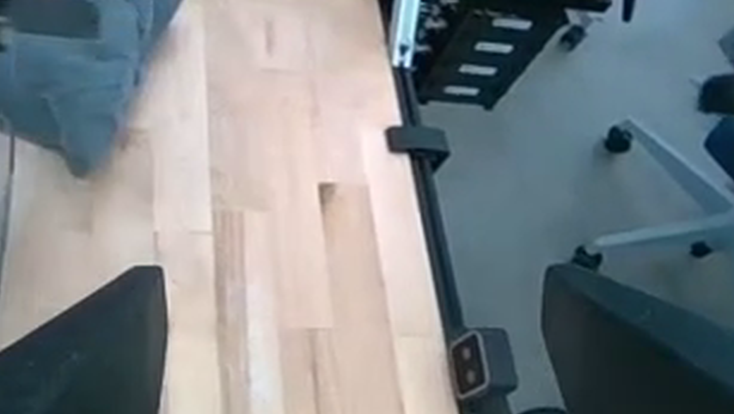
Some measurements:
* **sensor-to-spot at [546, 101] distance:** 205.0 cm.
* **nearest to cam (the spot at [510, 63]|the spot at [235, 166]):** The spot at [235, 166].
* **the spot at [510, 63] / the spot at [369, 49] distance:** 25.8 cm.
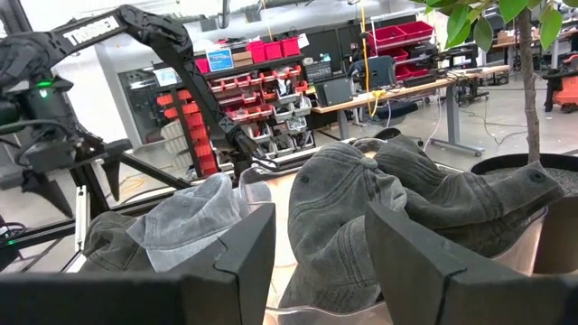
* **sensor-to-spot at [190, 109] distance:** 276.6 cm.
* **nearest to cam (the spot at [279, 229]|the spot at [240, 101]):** The spot at [279, 229].
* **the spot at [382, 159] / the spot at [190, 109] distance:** 270.9 cm.
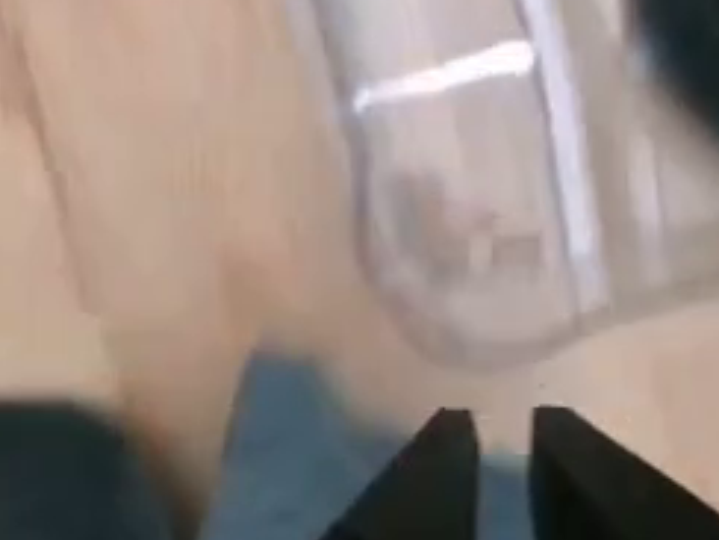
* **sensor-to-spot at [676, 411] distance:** 34.2 cm.
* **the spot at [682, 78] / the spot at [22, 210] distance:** 23.9 cm.
